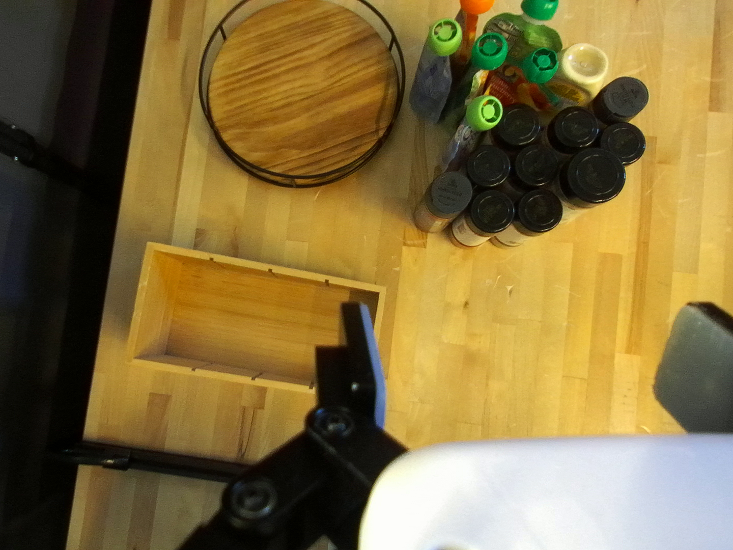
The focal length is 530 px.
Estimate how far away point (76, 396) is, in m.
0.888
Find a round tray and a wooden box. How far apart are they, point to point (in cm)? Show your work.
Round tray: at (301, 75), depth ~ 64.2 cm
Wooden box: at (236, 315), depth ~ 63.9 cm
Difference across the image ~ 29.9 cm
Depth difference = 64.2 - 63.9 = 0.3 cm
Total distance = sqrt(difference across the image**2 + depth difference**2) = sqrt(29.9**2 + 0.3**2) = 29.9 cm
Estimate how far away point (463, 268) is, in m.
0.633
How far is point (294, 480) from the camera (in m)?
0.099
